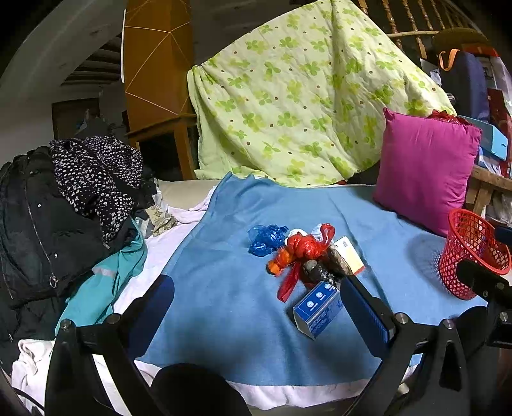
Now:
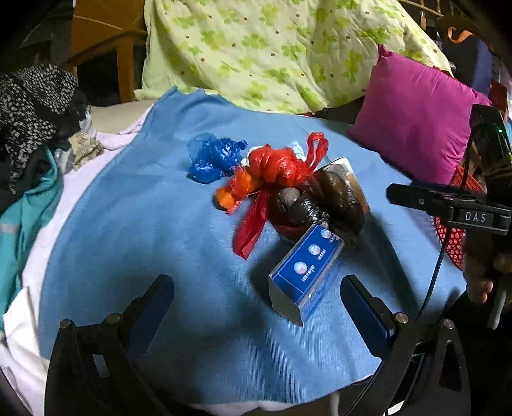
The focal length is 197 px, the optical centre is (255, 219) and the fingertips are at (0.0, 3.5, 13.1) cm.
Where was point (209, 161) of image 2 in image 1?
[263, 242]
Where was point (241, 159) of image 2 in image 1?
[284, 239]
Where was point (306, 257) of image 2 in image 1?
[314, 298]
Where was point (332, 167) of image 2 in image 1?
[335, 245]
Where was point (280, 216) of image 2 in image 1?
[306, 277]
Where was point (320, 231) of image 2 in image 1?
[324, 285]
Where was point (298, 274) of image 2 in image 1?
[308, 307]
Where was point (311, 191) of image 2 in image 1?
[324, 260]
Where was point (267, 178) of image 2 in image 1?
[297, 255]
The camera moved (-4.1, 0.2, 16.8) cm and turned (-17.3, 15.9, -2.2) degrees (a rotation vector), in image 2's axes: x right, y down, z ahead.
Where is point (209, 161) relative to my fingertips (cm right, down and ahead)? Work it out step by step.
In image 1: (263, 242)
Lens distortion: too large to triangulate
Estimated depth ≈ 30.4 cm
Right of the camera ≈ -7.5 cm
Down from the camera ≈ -9.5 cm
From the fingertips = (right, down, depth) − fingertips = (-7.5, -9.5, 30.4) − (0.0, 3.5, 13.1) = (-7.5, -13.0, 17.3) cm
Would closing now pinch that exact spot? no
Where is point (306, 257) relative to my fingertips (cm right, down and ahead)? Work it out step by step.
In image 1: (314, 298)
Lens distortion: too large to triangulate
Estimated depth ≈ 17.2 cm
Right of the camera ≈ 4.6 cm
Down from the camera ≈ 3.4 cm
From the fingertips = (right, down, depth) − fingertips = (4.6, 3.4, 17.2) − (0.0, 3.5, 13.1) = (4.6, -0.1, 4.1) cm
Would closing now pinch that exact spot? no
